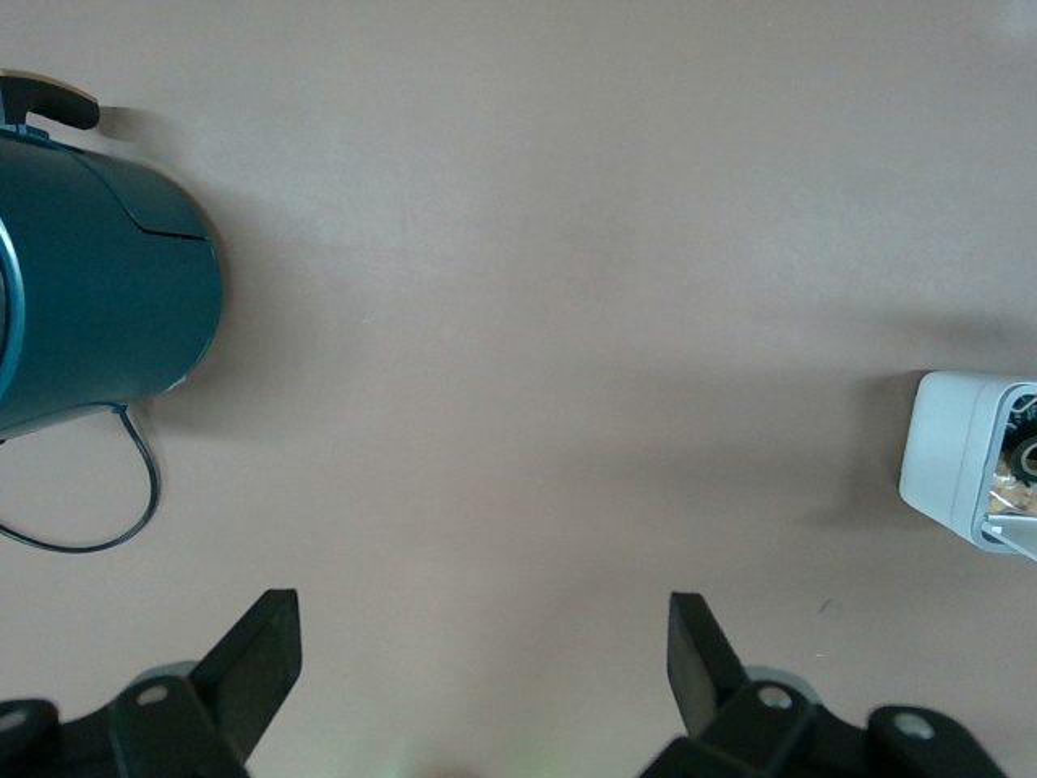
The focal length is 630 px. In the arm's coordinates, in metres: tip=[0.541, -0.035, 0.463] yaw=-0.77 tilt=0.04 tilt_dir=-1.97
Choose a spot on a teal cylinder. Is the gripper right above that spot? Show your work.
Teal cylinder: pixel (114, 290)
Going straight down, the gripper lands at: (506, 398)
Offset right in the image ≈ -0.272 m
Offset up in the image ≈ 0.107 m
Image right, in the arm's axes = (cos(yaw), sin(yaw)) = (cos(-0.77), sin(-0.77)) = (0.718, -0.696)
Image up, in the arm's axes = (-sin(yaw), cos(yaw)) = (0.696, 0.718)
Move = offset right × image right + offset up × image up = -0.272 × (0.718, -0.696) + 0.107 × (0.696, 0.718) = (-0.121, 0.266) m
New position = tip + move = (0.541, -0.035) + (-0.121, 0.266) = (0.420, 0.231) m
Distance to move = √((-0.121)² + 0.266²) = 0.292 m
Lined up (within 0.02 m)? 0.292 ≥ 0.02, so no
